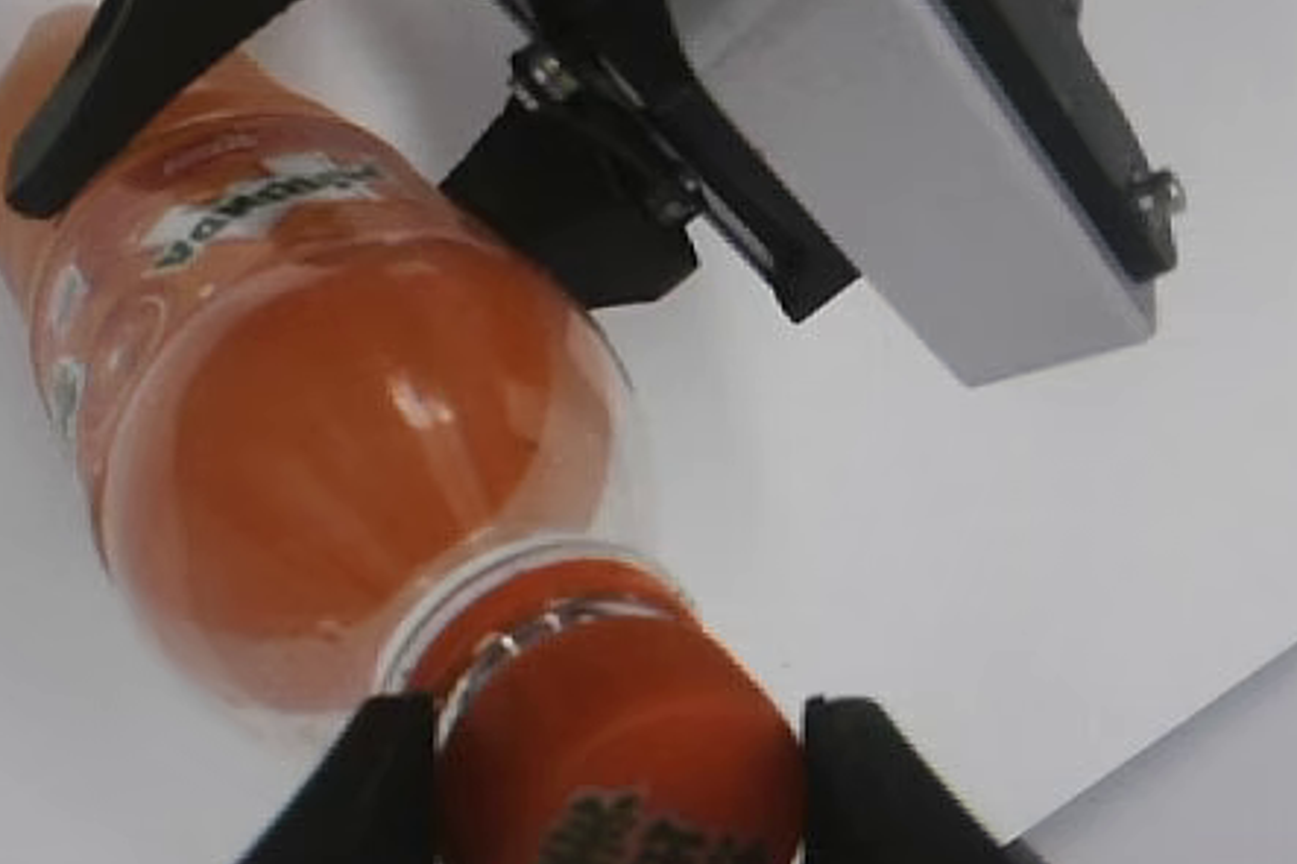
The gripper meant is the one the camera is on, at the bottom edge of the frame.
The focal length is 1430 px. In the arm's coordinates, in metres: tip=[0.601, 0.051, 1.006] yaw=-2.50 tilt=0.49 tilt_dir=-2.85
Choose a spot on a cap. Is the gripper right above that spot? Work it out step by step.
Cap: at (619, 815)
Spot straight below the gripper: (625, 822)
Offset right in the picture ≈ -0.006 m
Offset up in the picture ≈ 0.012 m
Picture right, in the arm's axes = (cos(yaw), sin(yaw)) = (cos(-2.50), sin(-2.50)) = (-0.801, -0.598)
Picture up, in the arm's axes = (-sin(yaw), cos(yaw)) = (0.598, -0.801)
Move = offset right · picture right + offset up · picture up = -0.006 · (-0.801, -0.598) + 0.012 · (0.598, -0.801) = (0.012, -0.006) m
Target = tip + move = (0.601, 0.051) + (0.012, -0.006) = (0.613, 0.045) m
Distance to move = √(0.012² + (-0.006)²) = 0.013 m
Lined up (within 0.02 m)? 0.013 < 0.02, so yes
